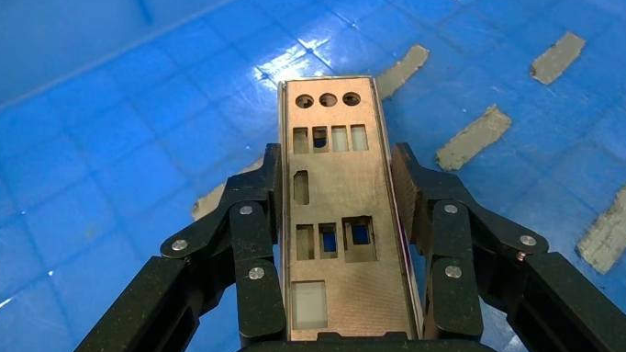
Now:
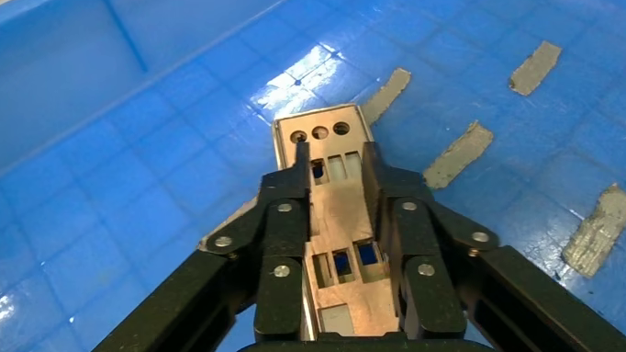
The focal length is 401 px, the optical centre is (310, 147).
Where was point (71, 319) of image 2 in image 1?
[50, 272]
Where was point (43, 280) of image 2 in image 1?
[22, 230]
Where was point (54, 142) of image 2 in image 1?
[46, 89]
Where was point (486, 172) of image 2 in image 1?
[501, 157]
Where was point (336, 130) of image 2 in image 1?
[345, 100]
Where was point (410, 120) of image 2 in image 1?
[425, 98]
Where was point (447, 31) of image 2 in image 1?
[468, 13]
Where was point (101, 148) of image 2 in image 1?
[96, 99]
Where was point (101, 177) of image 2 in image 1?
[93, 129]
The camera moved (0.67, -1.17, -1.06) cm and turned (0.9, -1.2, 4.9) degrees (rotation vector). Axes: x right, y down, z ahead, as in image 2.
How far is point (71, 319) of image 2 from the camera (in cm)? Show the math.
Match in image 1: (50, 272)
Lens distortion: small
With the camera's turn undone = (50, 272) rotated by (-0.9, 1.2, -4.9) degrees = (72, 299)
Disparity in y = 299 - 319 = -20 px
Pixels from centre = 299 - 147 = 152 px
Depth = (focal length * move down - pixels from centre * move ahead) / disparity = (401 * (-1.17) - 152 * (-1.06)) / (-20) = (-469.17 - (-161.12)) / (-20) = -308.05 / (-20) = 15.4 cm
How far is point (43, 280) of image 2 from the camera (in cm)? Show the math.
Match in image 1: (22, 230)
Lens distortion: small
With the camera's turn undone = (22, 230) rotated by (-0.9, 1.2, -4.9) degrees = (42, 259)
Disparity in y = 259 - 280 = -21 px
Pixels from centre = 259 - 147 = 112 px
Depth = (focal length * move down - pixels from centre * move ahead) / disparity = (401 * (-1.17) - 112 * (-1.06)) / (-21) = (-469.17 - (-118.72)) / (-21) = -350.45 / (-21) = 16.7 cm
